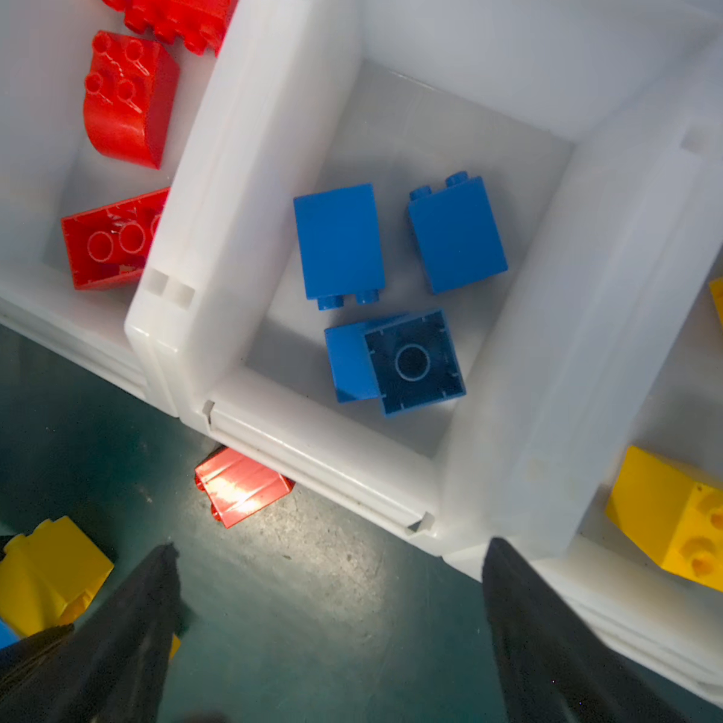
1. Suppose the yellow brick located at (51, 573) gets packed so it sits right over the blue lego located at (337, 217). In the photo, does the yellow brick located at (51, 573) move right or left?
Right.
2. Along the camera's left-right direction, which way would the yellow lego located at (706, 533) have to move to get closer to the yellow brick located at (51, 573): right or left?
Left.
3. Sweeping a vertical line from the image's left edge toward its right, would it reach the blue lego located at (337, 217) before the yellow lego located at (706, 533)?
Yes.
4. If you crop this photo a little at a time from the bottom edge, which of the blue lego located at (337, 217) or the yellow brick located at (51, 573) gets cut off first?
The yellow brick.
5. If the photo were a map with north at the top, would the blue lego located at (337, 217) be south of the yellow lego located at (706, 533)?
No.
